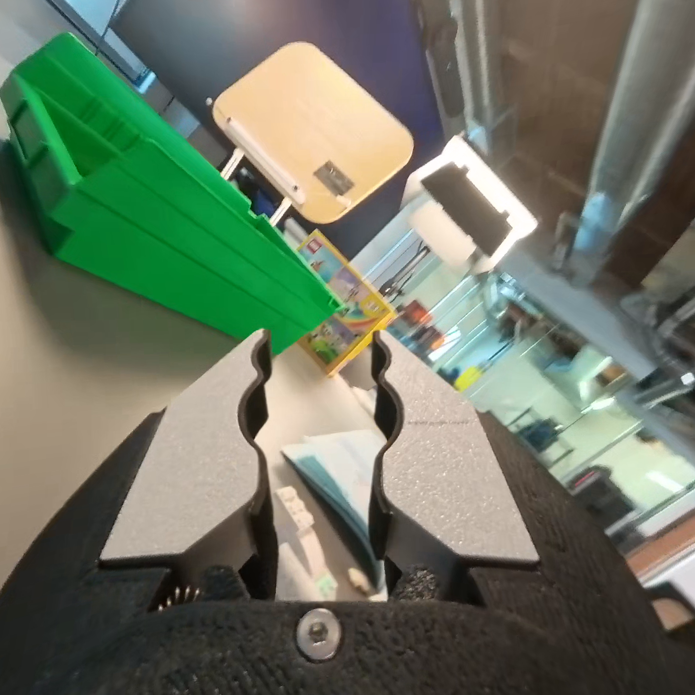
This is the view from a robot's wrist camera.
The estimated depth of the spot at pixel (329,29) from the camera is 1534 millimetres.
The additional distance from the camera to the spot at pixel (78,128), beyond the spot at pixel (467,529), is 289 millimetres.
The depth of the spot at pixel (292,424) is 352 millimetres.
